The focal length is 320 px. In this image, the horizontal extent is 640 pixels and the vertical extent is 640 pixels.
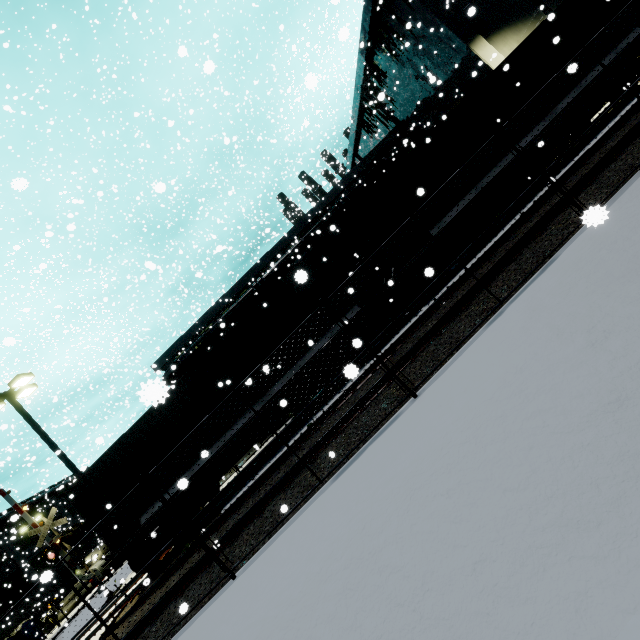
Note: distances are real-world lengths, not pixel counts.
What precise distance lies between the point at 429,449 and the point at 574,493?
1439 mm

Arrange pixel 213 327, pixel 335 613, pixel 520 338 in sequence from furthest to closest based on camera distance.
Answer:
pixel 213 327
pixel 520 338
pixel 335 613

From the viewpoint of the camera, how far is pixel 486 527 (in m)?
2.49

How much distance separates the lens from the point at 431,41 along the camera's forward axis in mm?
20891

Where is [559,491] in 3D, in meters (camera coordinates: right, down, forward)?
(1.74, 1.25, 2.33)

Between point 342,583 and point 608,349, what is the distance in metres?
3.22

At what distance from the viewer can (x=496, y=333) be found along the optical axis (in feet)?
15.3

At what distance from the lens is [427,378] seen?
5391 millimetres

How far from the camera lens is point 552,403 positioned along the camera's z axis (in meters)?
2.83

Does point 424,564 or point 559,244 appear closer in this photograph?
point 424,564

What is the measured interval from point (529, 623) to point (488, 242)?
35.3 ft

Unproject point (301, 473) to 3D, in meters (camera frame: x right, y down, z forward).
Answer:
(-0.37, 3.04, 6.35)

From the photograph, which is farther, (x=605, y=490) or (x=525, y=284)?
(x=525, y=284)

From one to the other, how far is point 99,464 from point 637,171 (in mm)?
15678

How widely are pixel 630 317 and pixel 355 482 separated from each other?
142 inches

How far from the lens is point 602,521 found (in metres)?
2.02

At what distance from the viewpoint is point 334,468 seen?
516 centimetres

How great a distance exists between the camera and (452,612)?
7.39 feet

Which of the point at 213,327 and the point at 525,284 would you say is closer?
the point at 525,284

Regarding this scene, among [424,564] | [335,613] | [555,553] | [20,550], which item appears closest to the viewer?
[555,553]

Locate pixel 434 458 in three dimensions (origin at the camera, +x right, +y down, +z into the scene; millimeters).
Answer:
(1199, 1451, 3352)

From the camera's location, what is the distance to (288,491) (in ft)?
19.9

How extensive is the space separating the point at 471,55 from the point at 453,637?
25904mm
